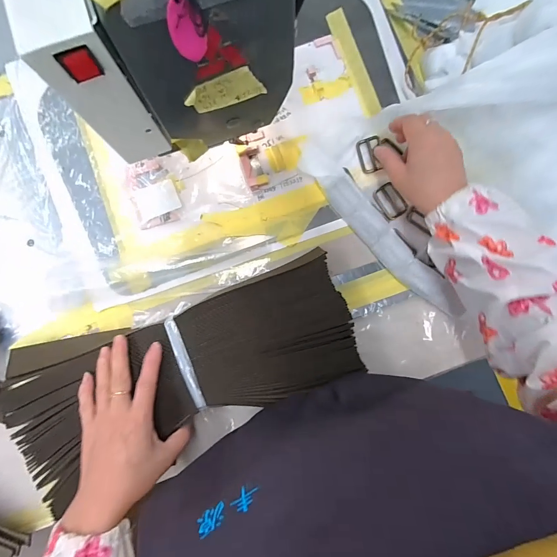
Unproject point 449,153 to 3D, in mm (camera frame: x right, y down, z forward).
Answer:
(166, -121, 323)

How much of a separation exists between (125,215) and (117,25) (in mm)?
259

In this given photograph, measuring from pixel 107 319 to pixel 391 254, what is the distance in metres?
0.346

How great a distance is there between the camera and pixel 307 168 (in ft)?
1.305

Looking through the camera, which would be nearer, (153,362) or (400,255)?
(153,362)

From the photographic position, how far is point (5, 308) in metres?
0.400

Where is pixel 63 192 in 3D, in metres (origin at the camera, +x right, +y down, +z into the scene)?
(-0.270, -0.108, 0.420)

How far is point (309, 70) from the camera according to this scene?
43.1 cm

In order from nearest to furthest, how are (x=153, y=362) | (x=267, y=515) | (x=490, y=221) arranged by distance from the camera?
1. (x=267, y=515)
2. (x=490, y=221)
3. (x=153, y=362)

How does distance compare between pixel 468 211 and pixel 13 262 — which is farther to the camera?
pixel 13 262

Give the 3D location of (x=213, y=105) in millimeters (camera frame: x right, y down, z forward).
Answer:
(-48, -129, 249)

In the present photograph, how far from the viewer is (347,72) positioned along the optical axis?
0.431m

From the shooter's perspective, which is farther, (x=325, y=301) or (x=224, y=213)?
(x=224, y=213)

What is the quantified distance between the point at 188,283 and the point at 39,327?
0.184 metres

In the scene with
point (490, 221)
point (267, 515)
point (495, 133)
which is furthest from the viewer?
point (495, 133)

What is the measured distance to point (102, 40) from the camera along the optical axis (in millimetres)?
185

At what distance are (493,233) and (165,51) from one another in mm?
293

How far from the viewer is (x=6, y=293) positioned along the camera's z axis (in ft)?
1.316

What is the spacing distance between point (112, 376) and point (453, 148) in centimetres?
40.9

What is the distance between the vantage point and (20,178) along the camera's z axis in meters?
0.418

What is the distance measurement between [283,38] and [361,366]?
30.7 cm

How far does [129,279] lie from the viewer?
15.70 inches

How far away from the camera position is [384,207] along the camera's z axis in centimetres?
40.9
